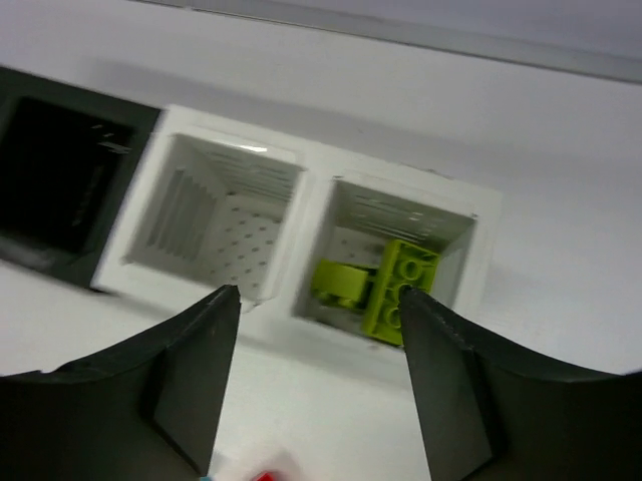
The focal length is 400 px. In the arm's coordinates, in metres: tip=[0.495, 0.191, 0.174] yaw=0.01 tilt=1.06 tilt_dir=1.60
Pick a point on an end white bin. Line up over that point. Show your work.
End white bin: pixel (485, 263)
Spot straight below the gripper: (328, 305)
Error right in the picture: about 0.078 m
Error up in the picture: about 0.017 m
Picture right, in the arm's axes = (cos(yaw), sin(yaw)) = (cos(0.01), sin(0.01)) = (1.000, 0.010)
Picture up, in the arm's axes = (-sin(yaw), cos(yaw)) = (-0.010, 1.000)
Move = error right * picture right + error up * picture up = 0.078 * (1.000, 0.010) + 0.017 * (-0.010, 1.000) = (0.078, 0.018) m
Target = tip + move = (0.495, 0.191) + (0.078, 0.018) = (0.573, 0.209) m
Distance to move = sqrt(0.078^2 + 0.018^2) = 0.080 m
Lined up before the move (within 0.02 m)? 0.080 >= 0.02, so no
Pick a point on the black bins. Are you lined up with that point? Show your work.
Black bins: pixel (50, 140)
Spot straight below the gripper: (328, 305)
Error right in the picture: about -0.177 m
Error up in the picture: about 0.103 m
Picture right, in the arm's axes = (cos(yaw), sin(yaw)) = (cos(0.01), sin(0.01)) = (1.000, 0.010)
Picture up, in the arm's axes = (-sin(yaw), cos(yaw)) = (-0.010, 1.000)
Move = error right * picture right + error up * picture up = -0.177 * (1.000, 0.010) + 0.103 * (-0.010, 1.000) = (-0.178, 0.101) m
Target = tip + move = (0.495, 0.191) + (-0.178, 0.101) = (0.317, 0.292) m
Distance to move = sqrt((-0.178)^2 + 0.101^2) = 0.205 m
Lined up (within 0.02 m)? 0.205 >= 0.02, so no
